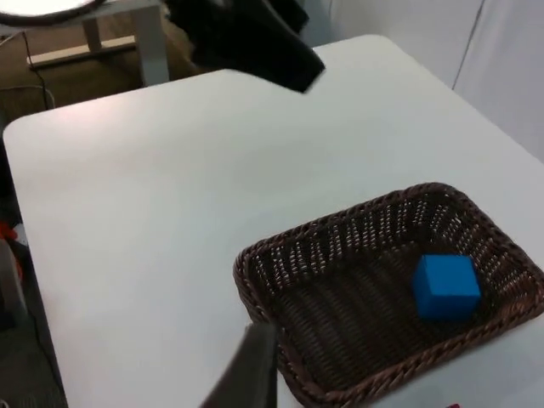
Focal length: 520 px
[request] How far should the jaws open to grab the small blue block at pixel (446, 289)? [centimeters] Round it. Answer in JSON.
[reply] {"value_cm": 7}
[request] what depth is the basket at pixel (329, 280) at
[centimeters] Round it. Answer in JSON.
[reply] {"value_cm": 60}
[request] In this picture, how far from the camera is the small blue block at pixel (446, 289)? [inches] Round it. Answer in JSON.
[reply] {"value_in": 21}
